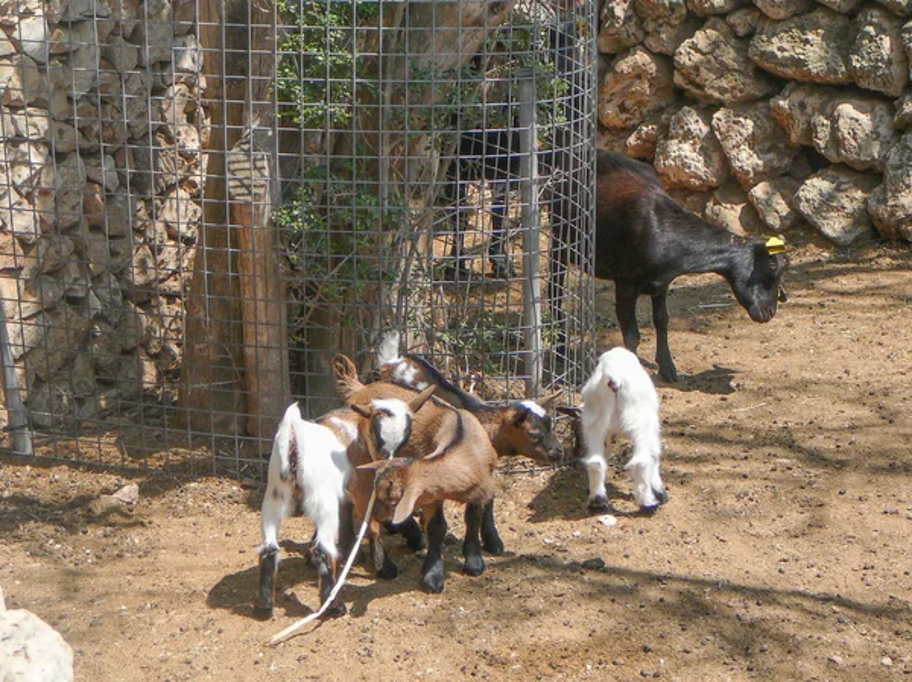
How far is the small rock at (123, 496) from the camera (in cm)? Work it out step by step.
Edge pixels: (111, 496), (139, 496)
Actual size ~ 13.7 cm
Apparent size = 139 - 111 = 28 px
Focal length ~ 1260 px
Depth = focal length * actual size / apparent size = 1260 * 13.7 / 28 = 616.5 cm
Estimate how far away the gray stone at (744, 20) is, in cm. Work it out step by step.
Edge pixels: (725, 17), (760, 17)
Actual size ~ 29.9 cm
Apparent size = 760 - 725 = 35 px
Depth = focal length * actual size / apparent size = 1260 * 29.9 / 35 = 1076.4 cm
